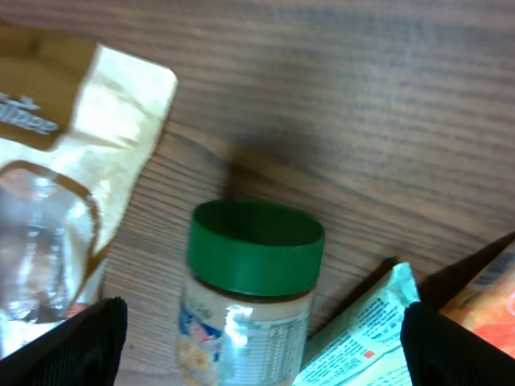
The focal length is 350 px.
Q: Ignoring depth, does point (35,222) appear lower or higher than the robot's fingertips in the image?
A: higher
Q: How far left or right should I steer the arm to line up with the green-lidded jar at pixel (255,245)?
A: left 4 mm
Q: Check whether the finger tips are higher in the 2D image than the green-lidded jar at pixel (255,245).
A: no
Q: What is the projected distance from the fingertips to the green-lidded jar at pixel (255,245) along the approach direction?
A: 45 mm
